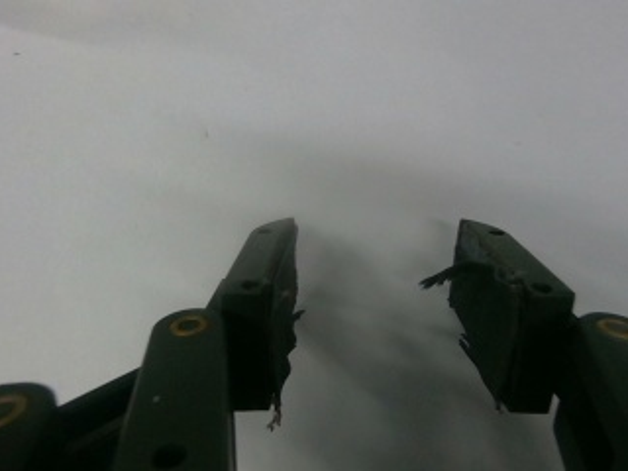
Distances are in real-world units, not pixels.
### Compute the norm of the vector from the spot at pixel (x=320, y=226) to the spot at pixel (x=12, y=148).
about 0.110 meters

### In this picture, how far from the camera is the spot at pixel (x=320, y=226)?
about 0.131 meters

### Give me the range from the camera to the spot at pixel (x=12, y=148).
about 0.150 meters

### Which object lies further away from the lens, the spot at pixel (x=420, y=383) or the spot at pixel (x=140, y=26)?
the spot at pixel (x=140, y=26)

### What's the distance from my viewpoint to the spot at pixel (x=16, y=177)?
about 0.145 meters

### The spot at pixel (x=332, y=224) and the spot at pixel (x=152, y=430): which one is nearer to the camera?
the spot at pixel (x=152, y=430)

